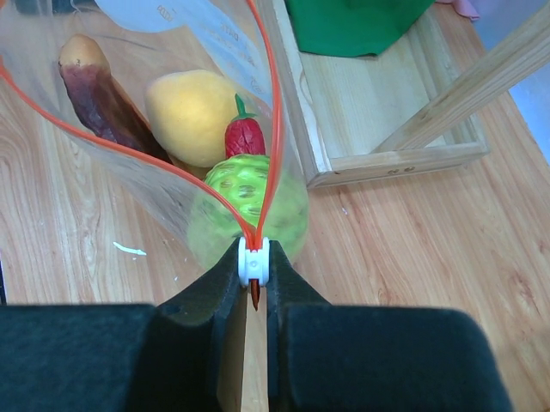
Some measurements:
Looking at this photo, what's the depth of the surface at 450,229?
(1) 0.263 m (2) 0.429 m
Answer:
2
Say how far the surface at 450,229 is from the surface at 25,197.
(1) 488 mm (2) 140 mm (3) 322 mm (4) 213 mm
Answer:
1
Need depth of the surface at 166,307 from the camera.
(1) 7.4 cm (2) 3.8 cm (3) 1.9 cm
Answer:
1
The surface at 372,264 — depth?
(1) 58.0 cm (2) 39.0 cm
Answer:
2
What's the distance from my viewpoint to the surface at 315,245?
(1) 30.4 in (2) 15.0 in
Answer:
2
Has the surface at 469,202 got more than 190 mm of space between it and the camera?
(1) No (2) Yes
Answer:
2
